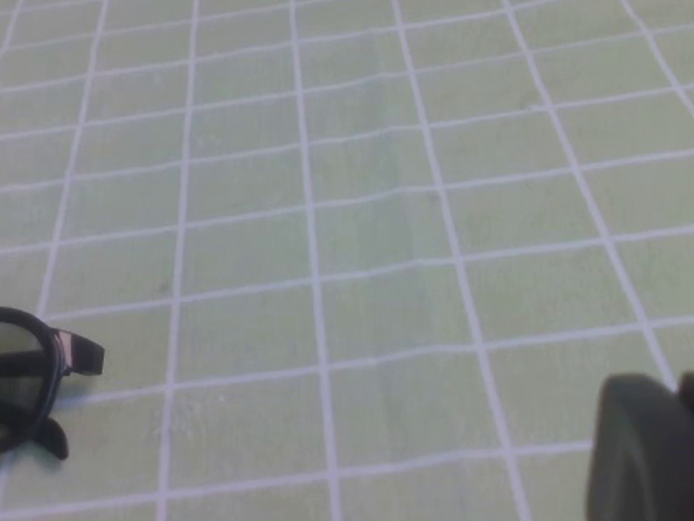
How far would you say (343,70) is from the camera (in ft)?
1.57

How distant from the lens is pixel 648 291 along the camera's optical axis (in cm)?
34.1

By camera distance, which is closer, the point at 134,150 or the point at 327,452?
the point at 327,452

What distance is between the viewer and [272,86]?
0.47 m

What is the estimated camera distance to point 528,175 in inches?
15.62

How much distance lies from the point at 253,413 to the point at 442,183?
5.20 inches

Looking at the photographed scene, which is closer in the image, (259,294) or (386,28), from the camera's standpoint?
(259,294)

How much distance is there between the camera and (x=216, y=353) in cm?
34.3

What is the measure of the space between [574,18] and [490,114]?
87 mm

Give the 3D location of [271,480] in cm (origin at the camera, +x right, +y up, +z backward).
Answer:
(-2.3, -6.6, -29.9)

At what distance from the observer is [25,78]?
1.690 ft

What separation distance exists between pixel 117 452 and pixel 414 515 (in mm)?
97

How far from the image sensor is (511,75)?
45.5 centimetres

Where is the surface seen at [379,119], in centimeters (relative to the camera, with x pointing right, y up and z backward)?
(1.4, 6.2, -44.1)

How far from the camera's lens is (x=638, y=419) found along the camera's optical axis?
10.2 centimetres

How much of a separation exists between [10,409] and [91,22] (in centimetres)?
29.0

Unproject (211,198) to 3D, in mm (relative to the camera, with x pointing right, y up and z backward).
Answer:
(-56, 26, -413)

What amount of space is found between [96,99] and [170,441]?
0.23 m

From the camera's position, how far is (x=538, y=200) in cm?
38.5

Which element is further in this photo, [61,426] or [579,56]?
[579,56]

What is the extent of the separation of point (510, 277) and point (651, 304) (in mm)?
47
